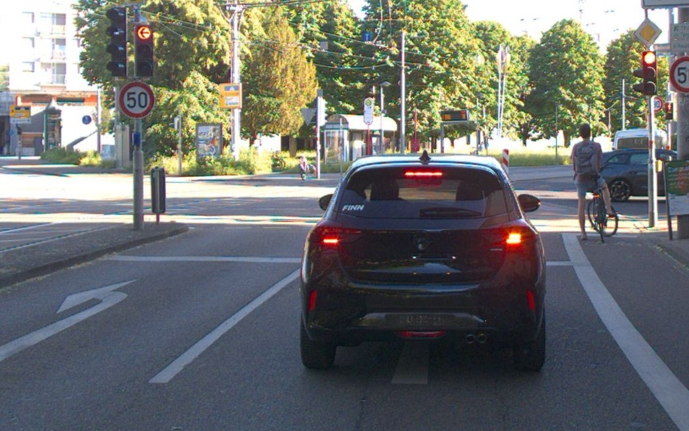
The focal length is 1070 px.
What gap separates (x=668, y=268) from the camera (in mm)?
13202

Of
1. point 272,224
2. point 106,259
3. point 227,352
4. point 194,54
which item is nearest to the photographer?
point 227,352

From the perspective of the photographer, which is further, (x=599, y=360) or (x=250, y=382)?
(x=599, y=360)

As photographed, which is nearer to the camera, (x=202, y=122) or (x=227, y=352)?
(x=227, y=352)

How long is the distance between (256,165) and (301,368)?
4916 cm

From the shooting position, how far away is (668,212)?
2444 cm

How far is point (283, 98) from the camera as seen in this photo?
6378cm

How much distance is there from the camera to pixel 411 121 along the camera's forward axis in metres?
75.3

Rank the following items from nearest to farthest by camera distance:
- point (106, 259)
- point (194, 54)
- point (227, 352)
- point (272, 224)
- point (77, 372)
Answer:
point (77, 372) < point (227, 352) < point (106, 259) < point (272, 224) < point (194, 54)

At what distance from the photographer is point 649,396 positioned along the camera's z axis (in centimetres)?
660

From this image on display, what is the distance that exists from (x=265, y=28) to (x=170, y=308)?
5566cm

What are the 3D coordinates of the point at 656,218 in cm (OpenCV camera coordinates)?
(662, 8, 2220)

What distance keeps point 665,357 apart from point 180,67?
2115 inches

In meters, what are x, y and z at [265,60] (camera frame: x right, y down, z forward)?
(-4.81, -9.03, 65.83)

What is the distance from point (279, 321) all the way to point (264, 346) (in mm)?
1242

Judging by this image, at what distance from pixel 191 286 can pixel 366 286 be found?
17.2 feet

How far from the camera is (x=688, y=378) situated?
6996 mm

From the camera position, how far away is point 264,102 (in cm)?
6273

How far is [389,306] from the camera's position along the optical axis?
6.84 m

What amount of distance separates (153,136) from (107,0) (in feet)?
27.7

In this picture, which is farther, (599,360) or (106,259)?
(106,259)

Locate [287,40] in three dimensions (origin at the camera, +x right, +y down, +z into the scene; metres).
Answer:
(-3.40, -9.92, 63.67)

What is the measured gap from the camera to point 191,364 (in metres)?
7.70
